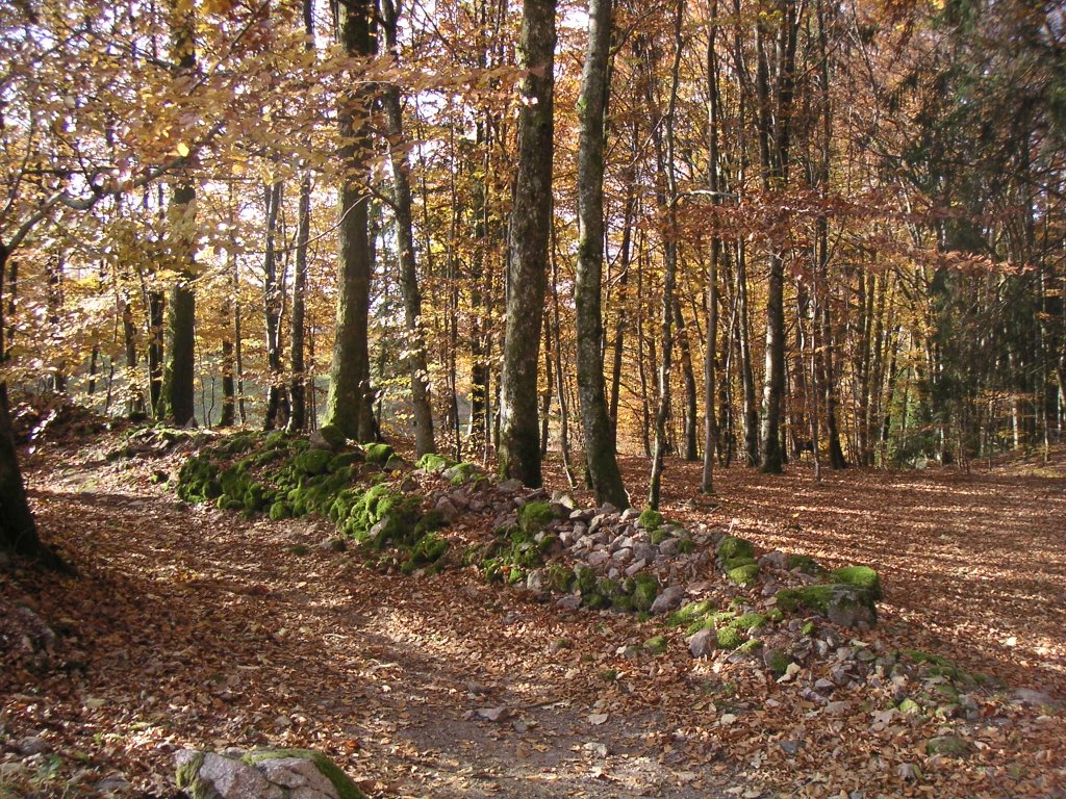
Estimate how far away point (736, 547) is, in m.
6.676
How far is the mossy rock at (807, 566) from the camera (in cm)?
643.4
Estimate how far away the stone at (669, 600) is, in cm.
641.0
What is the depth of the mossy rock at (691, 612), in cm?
612.7
